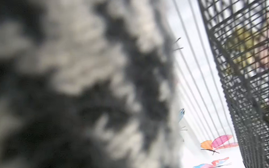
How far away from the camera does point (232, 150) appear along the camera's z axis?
0.568 metres

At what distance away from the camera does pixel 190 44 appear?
26.8 centimetres

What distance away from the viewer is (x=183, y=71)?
0.983ft

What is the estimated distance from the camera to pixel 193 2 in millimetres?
232

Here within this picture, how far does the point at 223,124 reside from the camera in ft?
1.467

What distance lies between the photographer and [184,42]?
263 millimetres

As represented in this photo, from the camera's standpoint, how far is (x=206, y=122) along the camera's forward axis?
42.1 centimetres

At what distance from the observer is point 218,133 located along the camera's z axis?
468 mm

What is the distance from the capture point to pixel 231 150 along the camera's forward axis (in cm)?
56.7
